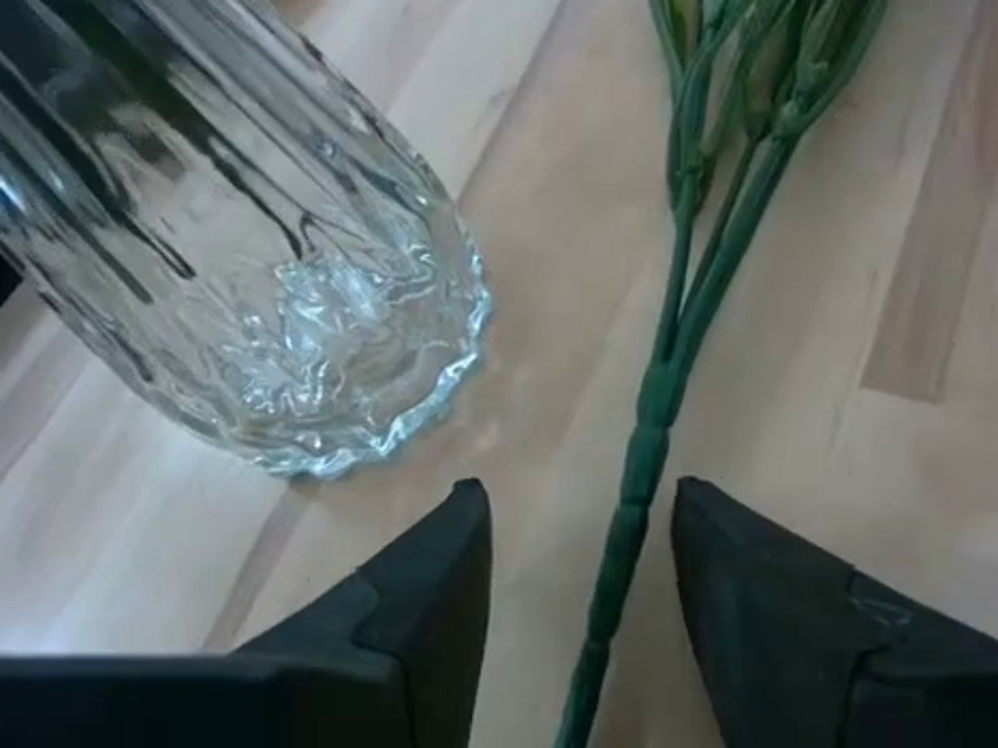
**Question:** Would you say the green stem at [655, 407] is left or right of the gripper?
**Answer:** right

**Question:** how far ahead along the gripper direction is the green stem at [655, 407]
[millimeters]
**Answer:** 16 millimeters

